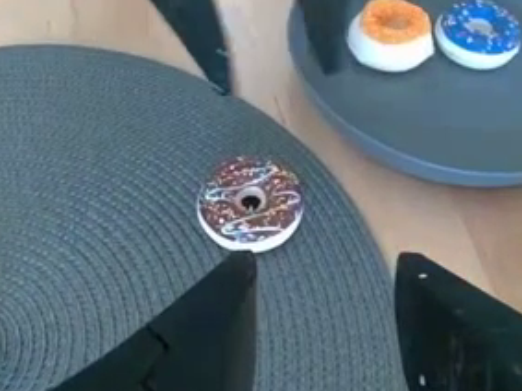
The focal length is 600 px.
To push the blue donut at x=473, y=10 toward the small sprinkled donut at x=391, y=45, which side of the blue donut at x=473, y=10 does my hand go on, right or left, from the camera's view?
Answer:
right
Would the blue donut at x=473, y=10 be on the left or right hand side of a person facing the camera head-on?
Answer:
left
